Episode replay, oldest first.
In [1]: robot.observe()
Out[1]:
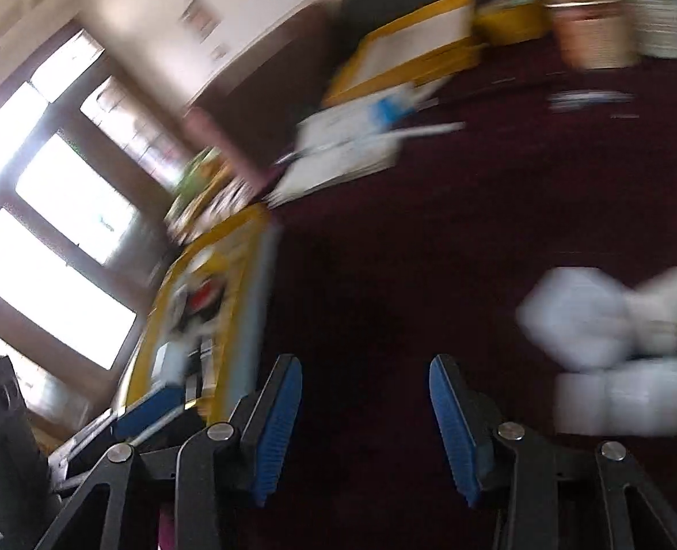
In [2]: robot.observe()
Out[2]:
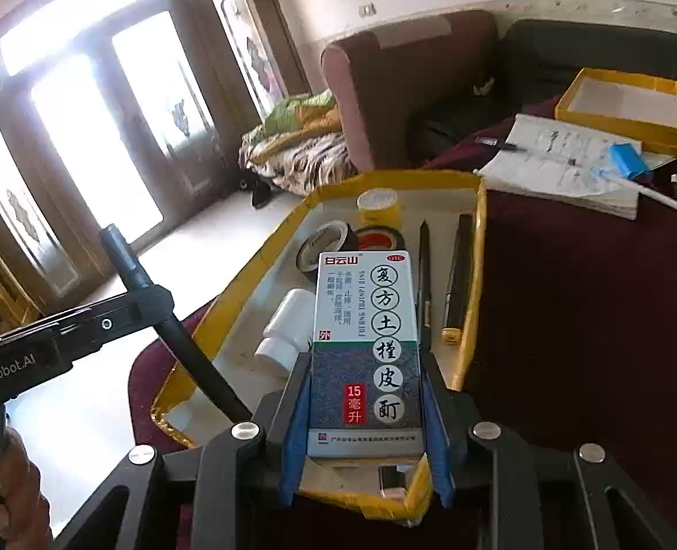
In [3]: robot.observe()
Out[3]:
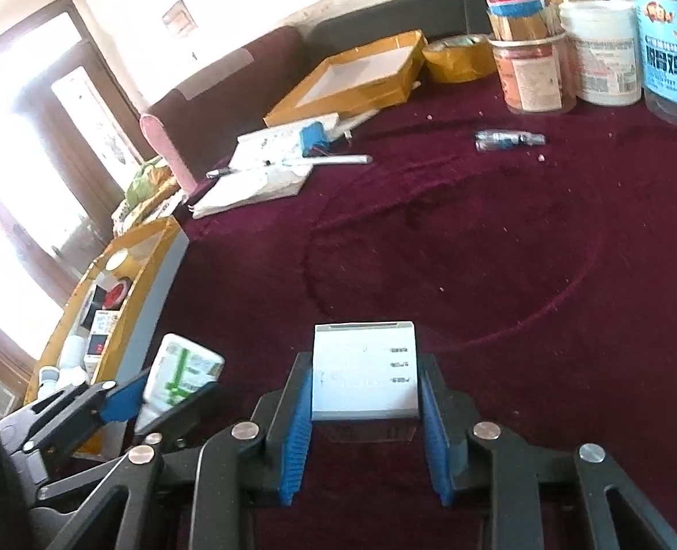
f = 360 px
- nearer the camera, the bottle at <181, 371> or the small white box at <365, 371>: The small white box.
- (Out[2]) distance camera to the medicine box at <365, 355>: 11.1 centimeters.
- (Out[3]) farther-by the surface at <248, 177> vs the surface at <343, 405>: 36.0 centimeters.
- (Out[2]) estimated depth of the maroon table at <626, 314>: 18.8 centimeters.
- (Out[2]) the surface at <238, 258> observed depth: 205.8 centimeters.
